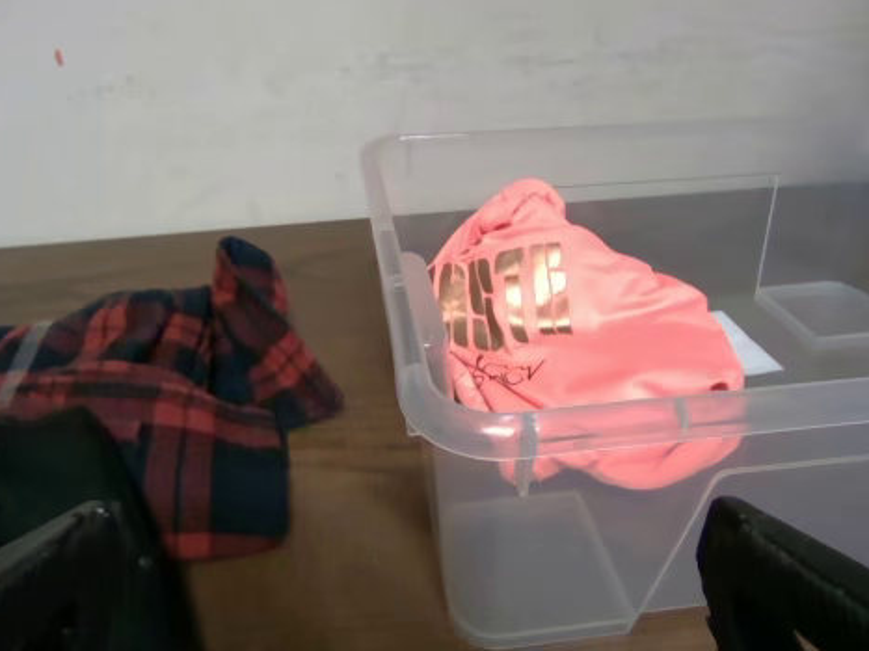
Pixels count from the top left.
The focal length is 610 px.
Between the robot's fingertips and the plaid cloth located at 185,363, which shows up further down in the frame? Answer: the robot's fingertips
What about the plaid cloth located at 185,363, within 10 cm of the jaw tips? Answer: no
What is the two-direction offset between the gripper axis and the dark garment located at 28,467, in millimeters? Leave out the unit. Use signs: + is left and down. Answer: 155, 95
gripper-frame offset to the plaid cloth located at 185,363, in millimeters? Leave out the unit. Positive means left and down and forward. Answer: 119, 98, 219
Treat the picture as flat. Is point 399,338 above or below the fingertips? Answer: above
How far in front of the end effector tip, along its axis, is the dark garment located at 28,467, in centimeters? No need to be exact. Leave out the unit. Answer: 13
